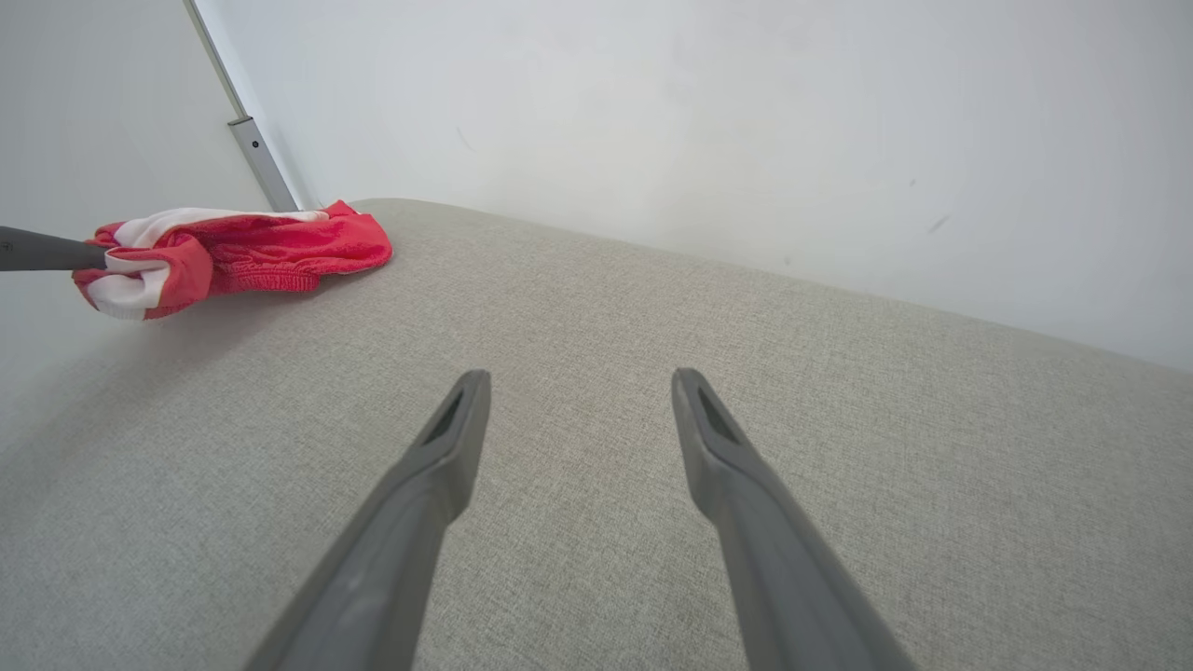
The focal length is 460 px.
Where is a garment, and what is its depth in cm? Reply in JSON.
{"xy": [188, 254], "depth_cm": 27.1}
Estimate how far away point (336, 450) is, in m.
0.228
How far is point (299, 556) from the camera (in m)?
0.192
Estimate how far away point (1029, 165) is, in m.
0.337
